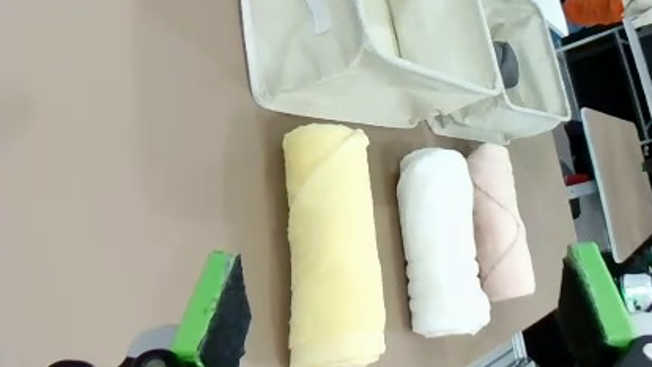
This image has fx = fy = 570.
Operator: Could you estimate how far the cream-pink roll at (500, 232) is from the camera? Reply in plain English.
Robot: Maybe 0.74 m.
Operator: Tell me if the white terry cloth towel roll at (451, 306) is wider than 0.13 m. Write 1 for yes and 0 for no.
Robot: 0
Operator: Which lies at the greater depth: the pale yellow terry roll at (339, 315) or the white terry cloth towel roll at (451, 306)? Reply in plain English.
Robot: That's the white terry cloth towel roll.
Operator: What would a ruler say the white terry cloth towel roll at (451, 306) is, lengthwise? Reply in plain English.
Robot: Estimated 0.20 m.
